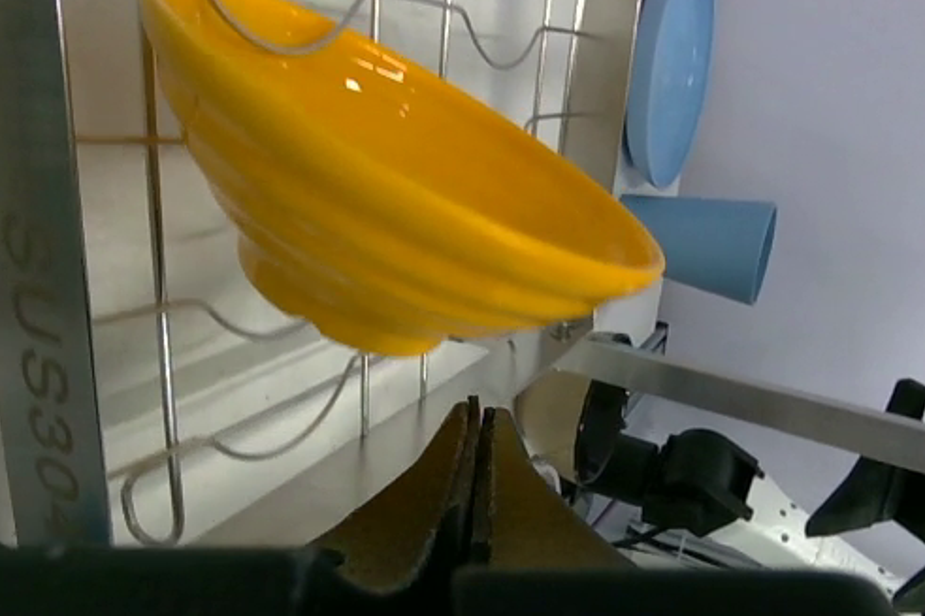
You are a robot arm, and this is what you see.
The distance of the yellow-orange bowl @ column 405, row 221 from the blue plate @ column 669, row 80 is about 0.60 meters.
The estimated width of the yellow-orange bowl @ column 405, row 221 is 0.09 meters.
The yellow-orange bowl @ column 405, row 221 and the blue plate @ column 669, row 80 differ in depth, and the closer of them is the yellow-orange bowl.
